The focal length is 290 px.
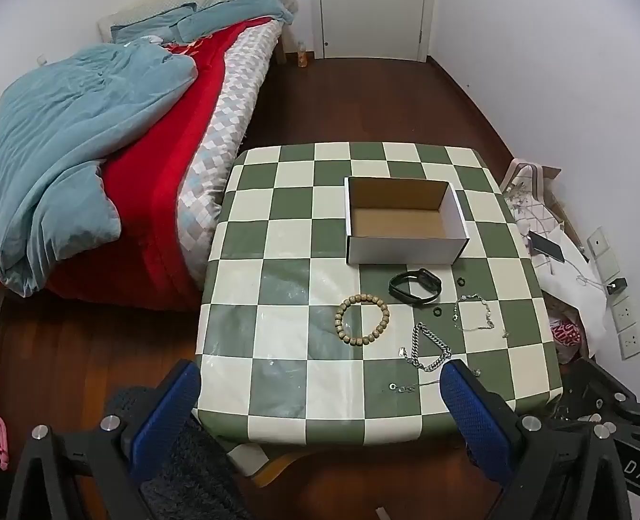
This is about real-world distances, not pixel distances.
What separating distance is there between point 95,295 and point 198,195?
0.455 meters

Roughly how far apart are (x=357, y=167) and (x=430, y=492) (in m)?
0.830

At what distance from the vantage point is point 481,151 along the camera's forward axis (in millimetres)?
1275

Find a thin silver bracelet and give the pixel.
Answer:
[476, 313]

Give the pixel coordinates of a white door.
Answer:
(373,1)

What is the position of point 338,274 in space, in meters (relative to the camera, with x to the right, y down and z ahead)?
(0.028, 0.021, 0.433)

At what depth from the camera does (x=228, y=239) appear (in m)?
0.477

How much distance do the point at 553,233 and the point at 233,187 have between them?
38.52 inches

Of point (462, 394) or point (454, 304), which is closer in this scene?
point (462, 394)

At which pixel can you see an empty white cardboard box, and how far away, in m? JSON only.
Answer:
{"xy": [404, 222], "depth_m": 0.478}

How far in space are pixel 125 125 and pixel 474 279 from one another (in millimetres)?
818

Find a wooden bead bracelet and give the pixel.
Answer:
(363, 319)

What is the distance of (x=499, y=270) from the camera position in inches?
16.63

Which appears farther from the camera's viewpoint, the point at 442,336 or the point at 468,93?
the point at 468,93

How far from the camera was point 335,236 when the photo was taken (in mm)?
470

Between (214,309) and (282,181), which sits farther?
(282,181)

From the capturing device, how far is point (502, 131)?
1.187 m

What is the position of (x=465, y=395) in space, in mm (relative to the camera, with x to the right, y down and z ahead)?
(50, 45, 83)

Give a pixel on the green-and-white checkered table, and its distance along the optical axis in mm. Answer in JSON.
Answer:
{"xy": [278, 248], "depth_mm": 463}

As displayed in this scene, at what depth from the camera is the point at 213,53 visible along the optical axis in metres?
0.949

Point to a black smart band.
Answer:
(415,285)

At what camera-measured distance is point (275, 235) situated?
0.476 meters

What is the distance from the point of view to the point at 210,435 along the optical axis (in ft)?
1.040
